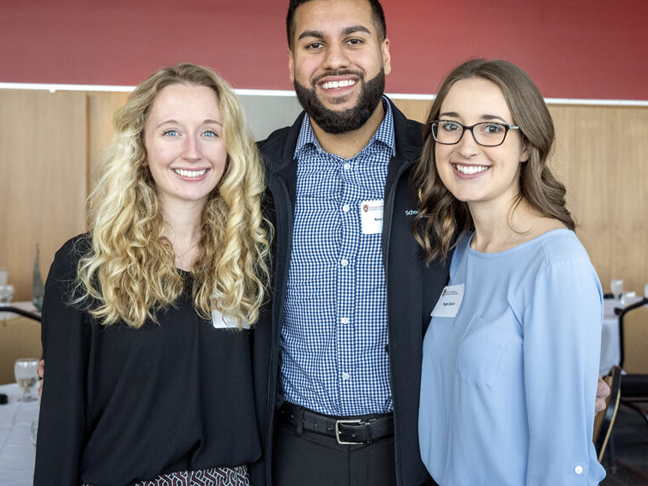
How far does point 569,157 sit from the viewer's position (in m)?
7.58

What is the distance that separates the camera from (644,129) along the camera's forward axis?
768cm

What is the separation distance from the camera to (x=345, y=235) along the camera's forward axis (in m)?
2.08

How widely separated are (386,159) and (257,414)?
3.08 feet

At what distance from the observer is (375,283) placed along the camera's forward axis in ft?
6.76

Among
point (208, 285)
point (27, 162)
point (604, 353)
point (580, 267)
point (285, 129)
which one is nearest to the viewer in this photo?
point (580, 267)

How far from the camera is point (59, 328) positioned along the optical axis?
1.75m

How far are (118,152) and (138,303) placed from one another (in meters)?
0.48

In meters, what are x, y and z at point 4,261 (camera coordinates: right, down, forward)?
(-3.21, 0.19, 6.48)

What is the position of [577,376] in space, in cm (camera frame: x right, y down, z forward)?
(58, 30, 146)

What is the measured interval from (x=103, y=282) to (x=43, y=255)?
5293 mm

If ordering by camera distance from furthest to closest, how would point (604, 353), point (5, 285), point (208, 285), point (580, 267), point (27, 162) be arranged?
point (27, 162)
point (5, 285)
point (604, 353)
point (208, 285)
point (580, 267)

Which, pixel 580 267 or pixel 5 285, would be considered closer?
pixel 580 267

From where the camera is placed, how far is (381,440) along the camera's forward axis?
205 centimetres

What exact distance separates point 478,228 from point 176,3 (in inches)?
224

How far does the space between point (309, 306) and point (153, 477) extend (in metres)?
0.68

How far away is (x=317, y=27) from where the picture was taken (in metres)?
2.25

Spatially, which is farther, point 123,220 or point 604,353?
point 604,353

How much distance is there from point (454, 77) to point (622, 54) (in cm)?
678

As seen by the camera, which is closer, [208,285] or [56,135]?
[208,285]

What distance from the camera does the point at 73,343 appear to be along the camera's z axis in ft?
5.66

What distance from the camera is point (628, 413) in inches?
212

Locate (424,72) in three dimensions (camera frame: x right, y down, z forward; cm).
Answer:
(112, -189, 711)
